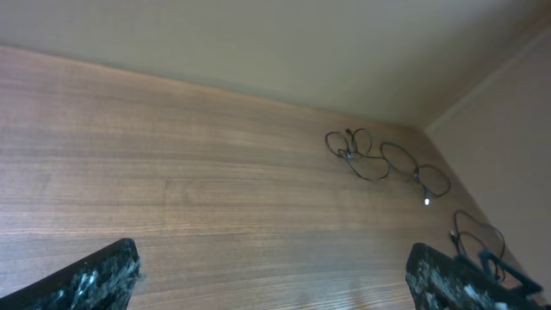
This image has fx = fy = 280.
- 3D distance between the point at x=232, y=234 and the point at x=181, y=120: 26.7 cm
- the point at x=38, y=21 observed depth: 50.9 cm
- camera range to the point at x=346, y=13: 62.8 cm
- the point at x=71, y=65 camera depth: 55.4 cm
